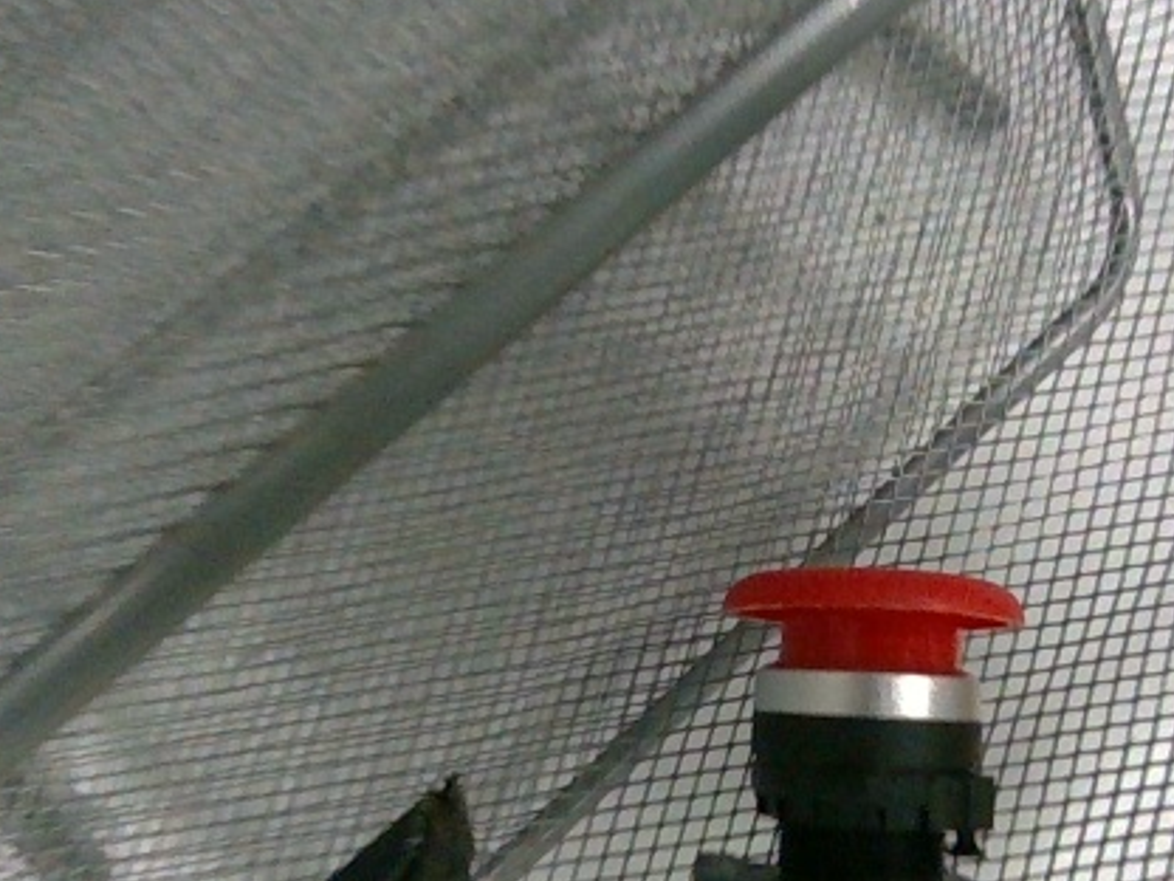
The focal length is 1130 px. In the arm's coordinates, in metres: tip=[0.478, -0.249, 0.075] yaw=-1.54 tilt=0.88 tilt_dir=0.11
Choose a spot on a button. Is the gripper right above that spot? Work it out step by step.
Button: at (867, 834)
Spot straight below the gripper: (823, 835)
Error right in the picture ≈ 0.005 m
Error up in the picture ≈ 0.001 m
Picture right, in the arm's axes = (cos(yaw), sin(yaw)) = (cos(-1.54), sin(-1.54)) = (0.031, -1.000)
Picture up, in the arm's axes = (-sin(yaw), cos(yaw)) = (1.000, 0.031)
Move = error right · picture right + error up · picture up = 0.005 · (0.031, -1.000) + 0.001 · (1.000, 0.031) = (0.001, -0.005) m
Goal = tip + move = (0.478, -0.249) + (0.001, -0.005) = (0.479, -0.254) m
Length of the move = √(0.001² + (-0.005)²) = 0.005 m
Lined up (within 0.02 m)? 0.005 < 0.02, so yes
